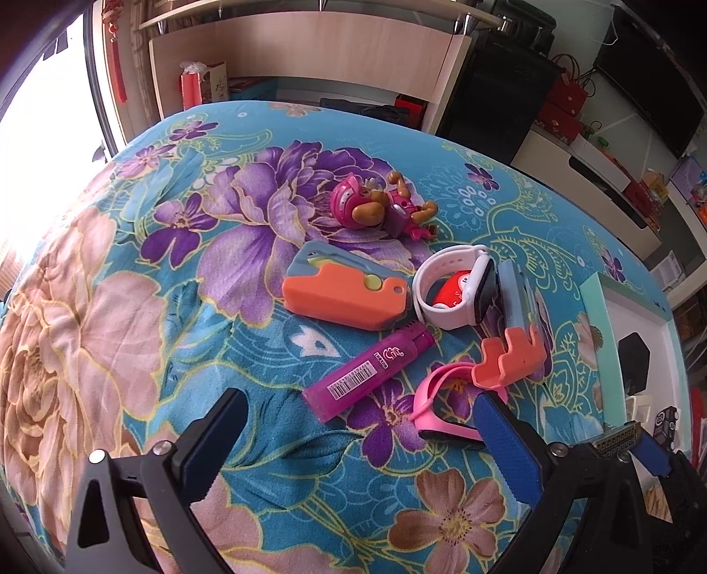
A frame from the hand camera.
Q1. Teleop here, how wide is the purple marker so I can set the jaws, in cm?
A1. approximately 1.9 centimeters

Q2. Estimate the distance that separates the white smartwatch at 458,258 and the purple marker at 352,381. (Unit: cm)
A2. approximately 10.7 centimeters

